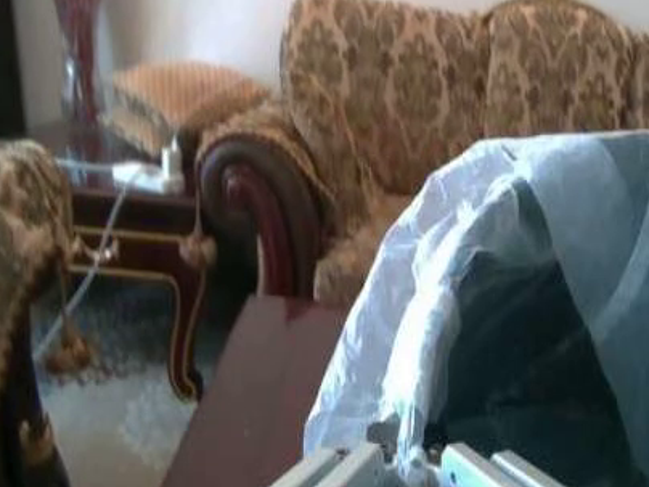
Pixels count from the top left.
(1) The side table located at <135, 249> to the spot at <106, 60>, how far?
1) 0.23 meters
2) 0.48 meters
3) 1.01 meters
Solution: 3)
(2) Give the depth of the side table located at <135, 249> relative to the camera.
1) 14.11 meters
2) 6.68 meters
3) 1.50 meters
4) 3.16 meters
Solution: 3)
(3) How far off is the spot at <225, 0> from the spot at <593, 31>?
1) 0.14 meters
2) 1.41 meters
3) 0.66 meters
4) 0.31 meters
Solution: 2)
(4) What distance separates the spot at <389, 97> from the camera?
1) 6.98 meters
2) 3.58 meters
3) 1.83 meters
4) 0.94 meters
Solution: 3)
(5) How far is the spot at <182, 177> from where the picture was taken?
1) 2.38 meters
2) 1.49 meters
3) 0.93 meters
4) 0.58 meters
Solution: 2)
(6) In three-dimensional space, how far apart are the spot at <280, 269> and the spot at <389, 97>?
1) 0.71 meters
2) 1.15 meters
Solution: 1)
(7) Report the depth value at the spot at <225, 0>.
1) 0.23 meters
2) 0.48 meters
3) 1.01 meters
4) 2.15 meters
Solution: 4)
